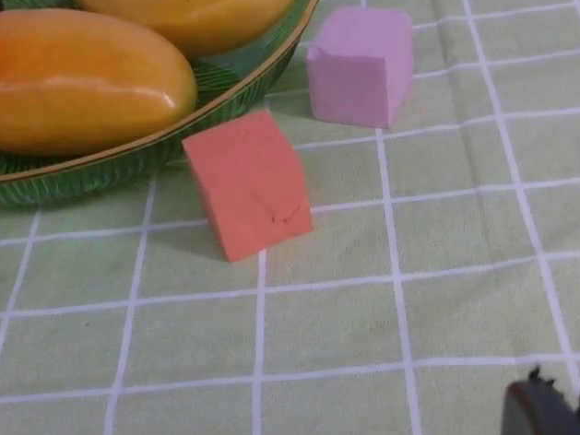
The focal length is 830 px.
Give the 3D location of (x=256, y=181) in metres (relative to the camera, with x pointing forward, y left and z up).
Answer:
(0.290, 0.012, 0.013)

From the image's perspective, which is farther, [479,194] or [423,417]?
[479,194]

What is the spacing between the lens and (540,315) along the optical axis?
0.893ft

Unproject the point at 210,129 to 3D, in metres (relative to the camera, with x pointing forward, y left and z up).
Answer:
(0.310, 0.029, 0.033)

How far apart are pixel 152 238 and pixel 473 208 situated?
0.12 metres

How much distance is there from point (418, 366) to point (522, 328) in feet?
0.12

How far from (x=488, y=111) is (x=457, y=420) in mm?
150

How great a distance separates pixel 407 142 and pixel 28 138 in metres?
0.15

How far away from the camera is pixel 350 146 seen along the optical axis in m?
0.35

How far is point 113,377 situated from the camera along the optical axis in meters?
0.28

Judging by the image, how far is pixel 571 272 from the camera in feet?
0.93

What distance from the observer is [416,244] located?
0.30m

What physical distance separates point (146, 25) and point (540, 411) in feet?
0.94

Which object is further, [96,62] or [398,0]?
[398,0]

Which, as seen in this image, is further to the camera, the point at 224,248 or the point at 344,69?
the point at 344,69

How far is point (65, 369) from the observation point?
28.4cm

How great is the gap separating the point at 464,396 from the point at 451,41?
0.19m

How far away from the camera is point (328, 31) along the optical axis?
1.152ft

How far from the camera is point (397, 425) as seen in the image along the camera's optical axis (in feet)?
0.82

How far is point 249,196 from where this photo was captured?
291mm

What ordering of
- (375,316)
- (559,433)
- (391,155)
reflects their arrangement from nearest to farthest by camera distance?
(559,433) → (375,316) → (391,155)

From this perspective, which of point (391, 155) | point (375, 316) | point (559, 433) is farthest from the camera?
point (391, 155)

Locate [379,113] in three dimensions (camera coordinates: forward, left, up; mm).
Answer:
(350, -37, 43)
